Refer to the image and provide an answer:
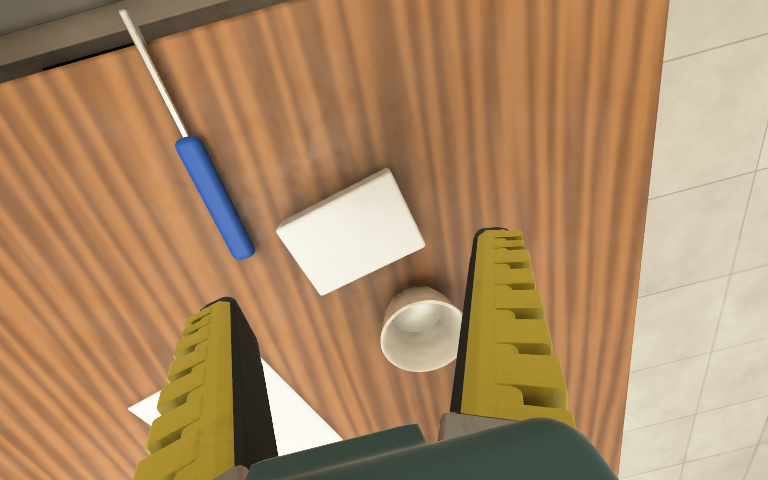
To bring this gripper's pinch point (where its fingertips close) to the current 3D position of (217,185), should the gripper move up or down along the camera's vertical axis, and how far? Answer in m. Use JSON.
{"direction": "up", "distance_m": 0.076}

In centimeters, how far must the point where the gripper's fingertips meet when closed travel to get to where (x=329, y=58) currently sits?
23.2

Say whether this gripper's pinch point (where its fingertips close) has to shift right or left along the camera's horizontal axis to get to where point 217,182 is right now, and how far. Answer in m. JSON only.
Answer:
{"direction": "left", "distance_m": 0.151}

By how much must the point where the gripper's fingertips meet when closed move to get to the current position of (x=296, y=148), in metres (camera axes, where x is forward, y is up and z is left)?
(0.160, 0.114, 0.076)

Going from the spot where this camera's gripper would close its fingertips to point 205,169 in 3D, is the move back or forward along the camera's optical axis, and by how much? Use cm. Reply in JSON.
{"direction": "forward", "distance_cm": 14.4}

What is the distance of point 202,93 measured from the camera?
0.895 ft

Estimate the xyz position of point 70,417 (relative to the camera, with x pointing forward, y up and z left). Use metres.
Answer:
(0.405, -0.240, 0.424)

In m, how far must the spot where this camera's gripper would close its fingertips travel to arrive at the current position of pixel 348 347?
0.29

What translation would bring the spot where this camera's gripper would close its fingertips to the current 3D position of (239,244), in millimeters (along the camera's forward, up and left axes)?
(174, 18, 140)

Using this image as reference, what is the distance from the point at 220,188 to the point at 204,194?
0.051 ft

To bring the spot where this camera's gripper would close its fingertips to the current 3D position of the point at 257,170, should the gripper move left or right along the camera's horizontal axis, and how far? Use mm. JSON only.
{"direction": "left", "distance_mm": 117}

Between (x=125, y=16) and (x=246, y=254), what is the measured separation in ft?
0.72

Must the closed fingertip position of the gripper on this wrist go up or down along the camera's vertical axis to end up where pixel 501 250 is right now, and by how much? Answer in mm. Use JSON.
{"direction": "up", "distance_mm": 19}

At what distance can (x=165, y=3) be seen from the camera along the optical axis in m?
0.76

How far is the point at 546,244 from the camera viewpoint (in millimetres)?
365

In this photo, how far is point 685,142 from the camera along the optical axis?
114.4cm

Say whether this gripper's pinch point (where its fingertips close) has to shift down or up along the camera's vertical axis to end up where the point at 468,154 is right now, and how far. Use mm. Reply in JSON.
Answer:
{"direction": "up", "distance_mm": 113}

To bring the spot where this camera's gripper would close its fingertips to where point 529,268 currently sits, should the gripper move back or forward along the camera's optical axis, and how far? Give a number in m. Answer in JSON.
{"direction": "back", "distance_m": 0.044}

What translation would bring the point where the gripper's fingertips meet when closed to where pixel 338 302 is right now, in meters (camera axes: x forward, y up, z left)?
(0.233, -0.055, 0.046)

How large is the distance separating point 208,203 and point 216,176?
28 mm
